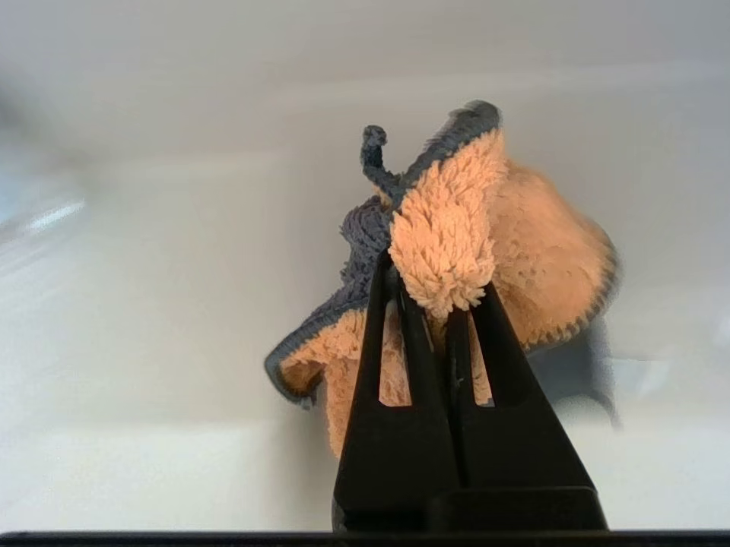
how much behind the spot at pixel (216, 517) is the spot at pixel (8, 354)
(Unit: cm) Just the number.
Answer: 5.9
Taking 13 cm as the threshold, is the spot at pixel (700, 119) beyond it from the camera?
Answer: Yes.
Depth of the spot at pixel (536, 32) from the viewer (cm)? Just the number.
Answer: 28.9
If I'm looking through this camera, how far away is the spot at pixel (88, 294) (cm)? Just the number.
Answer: 33.5
